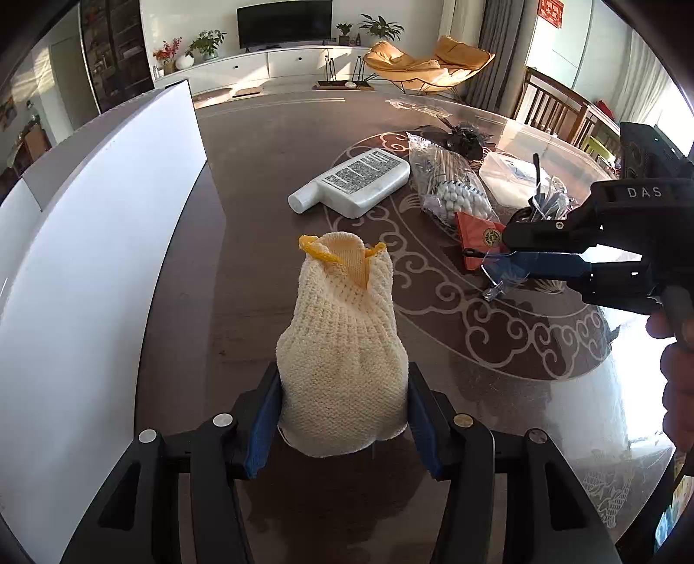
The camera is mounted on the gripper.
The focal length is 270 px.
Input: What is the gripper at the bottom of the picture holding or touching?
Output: It is gripping a cream knitted item with yellow trim between its two fingers.
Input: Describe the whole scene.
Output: A gripper works over a shiny brown table with a scroll pattern, where several small items and plastic packets are lying. A second gripper, held by a hand, reaches in from the right, and a white panelled object stands on the left. Behind the table is a living room with a tan lounge chair, plants and curtains.
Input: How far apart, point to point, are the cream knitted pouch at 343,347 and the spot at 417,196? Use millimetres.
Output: About 170 mm.
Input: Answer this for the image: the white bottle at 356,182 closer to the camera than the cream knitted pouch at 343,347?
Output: No.
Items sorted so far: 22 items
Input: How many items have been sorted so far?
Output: 22 items
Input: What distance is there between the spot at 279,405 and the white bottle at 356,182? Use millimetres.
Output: Just about 167 mm.
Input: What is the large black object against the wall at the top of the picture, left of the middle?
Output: A television
